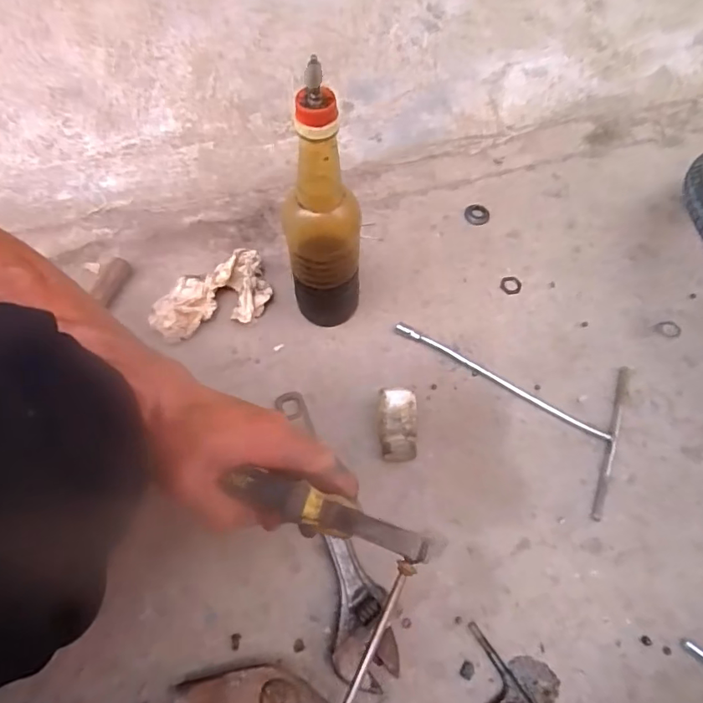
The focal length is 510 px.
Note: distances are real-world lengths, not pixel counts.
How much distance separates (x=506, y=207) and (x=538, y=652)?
53.1 cm

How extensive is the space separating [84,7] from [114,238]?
0.363 metres

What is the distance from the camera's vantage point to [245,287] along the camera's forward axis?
599 mm

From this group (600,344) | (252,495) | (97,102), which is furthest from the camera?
(97,102)

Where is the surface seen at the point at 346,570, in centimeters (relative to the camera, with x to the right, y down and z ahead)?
(-0.4, 21.0, 48.8)

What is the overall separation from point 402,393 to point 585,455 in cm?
20.7

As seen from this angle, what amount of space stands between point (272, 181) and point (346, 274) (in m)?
0.252

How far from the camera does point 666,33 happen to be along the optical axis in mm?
784

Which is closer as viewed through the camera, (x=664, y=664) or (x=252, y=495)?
(x=252, y=495)

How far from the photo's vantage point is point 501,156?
73.4 cm

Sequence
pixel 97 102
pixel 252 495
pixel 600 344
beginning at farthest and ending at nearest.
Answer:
pixel 97 102 > pixel 600 344 > pixel 252 495

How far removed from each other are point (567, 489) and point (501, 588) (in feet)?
0.404

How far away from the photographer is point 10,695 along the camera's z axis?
0.451 meters

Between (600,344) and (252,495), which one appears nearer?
(252,495)

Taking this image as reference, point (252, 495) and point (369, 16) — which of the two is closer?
point (252, 495)

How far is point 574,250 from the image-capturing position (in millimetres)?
670

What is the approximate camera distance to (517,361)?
59.5 cm

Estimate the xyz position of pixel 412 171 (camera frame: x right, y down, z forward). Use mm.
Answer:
(86, -256, 721)

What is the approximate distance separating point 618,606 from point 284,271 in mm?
517

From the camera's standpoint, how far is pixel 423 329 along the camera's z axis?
0.613 meters

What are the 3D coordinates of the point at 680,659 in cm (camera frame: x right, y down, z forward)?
(30.1, 28.1, 46.4)

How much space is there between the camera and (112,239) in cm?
66.9

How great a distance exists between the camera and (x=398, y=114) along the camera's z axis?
728mm
